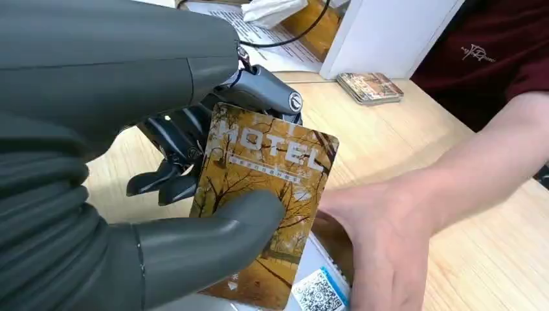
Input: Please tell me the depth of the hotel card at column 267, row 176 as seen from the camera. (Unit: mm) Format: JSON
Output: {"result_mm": 175}
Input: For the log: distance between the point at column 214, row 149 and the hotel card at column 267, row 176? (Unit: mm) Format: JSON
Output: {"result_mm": 36}
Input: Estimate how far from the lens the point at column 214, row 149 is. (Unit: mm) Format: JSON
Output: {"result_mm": 173}
